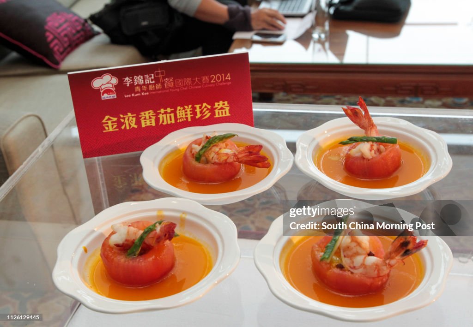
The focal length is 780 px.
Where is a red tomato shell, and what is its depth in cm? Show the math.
Pixel: (346, 276)
Edges: (312, 263), (386, 282)
Size in the image = √((386 − 312)² + (282 − 263)²) = 76 px
Physical size ≈ 6.9 cm
Distance = focal length × physical size / size in the image = 780 × 6.9 / 76 = 70.8 cm
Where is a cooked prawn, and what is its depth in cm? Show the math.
Pixel: (372, 263)
Edges: (342, 257), (426, 245)
Size in the image = √((426 − 342)² + (257 − 245)²) = 85 px
Physical size ≈ 7.7 cm
Distance = focal length × physical size / size in the image = 780 × 7.7 / 85 = 70.7 cm
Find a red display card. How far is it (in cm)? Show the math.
Pixel: (158, 101)
Edges: (76, 116), (251, 82)
Size in the image = √((251 − 76)² + (116 − 82)²) = 178 px
Physical size ≈ 21.7 cm
Distance = focal length × physical size / size in the image = 780 × 21.7 / 178 = 95.1 cm
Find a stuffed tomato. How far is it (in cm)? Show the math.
Pixel: (360, 261)
Edges: (312, 268), (426, 245)
Size in the image = √((426 − 312)² + (268 − 245)²) = 116 px
Physical size ≈ 10.5 cm
Distance = focal length × physical size / size in the image = 780 × 10.5 / 116 = 70.6 cm
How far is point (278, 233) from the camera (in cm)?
76.0
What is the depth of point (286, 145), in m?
0.915
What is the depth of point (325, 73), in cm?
140.6
